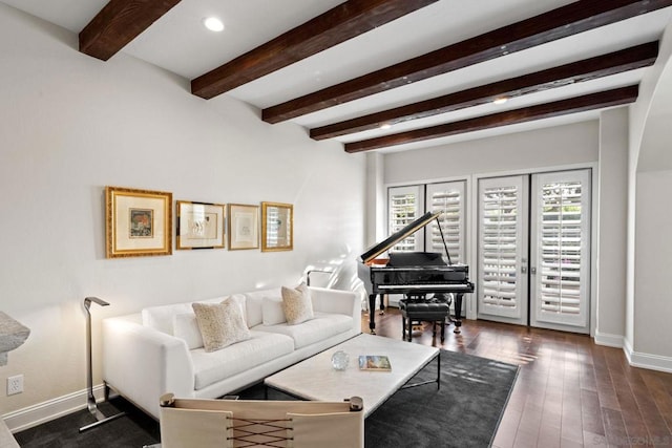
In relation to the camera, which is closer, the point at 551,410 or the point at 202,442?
the point at 202,442

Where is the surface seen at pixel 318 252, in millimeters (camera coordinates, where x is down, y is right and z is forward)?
(433, -265, 5242)

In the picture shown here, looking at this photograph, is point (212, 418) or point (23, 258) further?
point (23, 258)

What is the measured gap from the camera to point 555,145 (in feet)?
16.2

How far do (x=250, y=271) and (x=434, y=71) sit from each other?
116 inches

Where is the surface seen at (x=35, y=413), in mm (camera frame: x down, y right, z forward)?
(1390, -2200, 2510)

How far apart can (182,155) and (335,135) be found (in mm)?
2263

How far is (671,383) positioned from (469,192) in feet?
10.8

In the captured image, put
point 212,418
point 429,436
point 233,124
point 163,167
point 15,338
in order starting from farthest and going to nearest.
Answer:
point 233,124
point 163,167
point 429,436
point 15,338
point 212,418

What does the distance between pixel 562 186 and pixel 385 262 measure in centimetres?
276

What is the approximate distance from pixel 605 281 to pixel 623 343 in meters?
0.76

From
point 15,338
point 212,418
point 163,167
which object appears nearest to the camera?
point 212,418

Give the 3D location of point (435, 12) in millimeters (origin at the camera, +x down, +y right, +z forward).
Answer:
(-1497, 700, 2422)

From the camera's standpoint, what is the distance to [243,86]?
3.74m

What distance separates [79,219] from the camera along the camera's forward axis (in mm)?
2732

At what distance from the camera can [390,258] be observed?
204 inches

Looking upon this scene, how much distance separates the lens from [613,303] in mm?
4281

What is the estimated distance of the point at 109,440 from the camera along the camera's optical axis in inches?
92.0

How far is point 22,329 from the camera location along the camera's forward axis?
4.84 feet

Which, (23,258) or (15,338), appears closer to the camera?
(15,338)

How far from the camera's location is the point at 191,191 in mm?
3535

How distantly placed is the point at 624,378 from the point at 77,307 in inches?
196

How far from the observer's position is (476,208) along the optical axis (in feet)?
18.5
